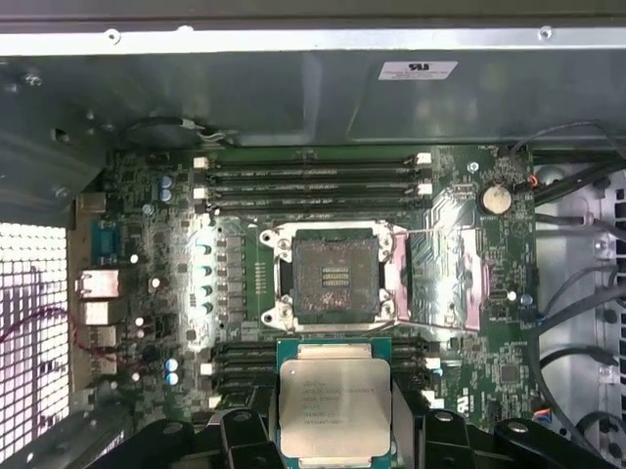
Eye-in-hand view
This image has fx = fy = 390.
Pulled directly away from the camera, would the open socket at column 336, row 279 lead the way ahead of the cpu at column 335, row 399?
Yes.
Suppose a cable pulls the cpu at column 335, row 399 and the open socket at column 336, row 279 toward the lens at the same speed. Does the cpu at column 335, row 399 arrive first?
Yes.
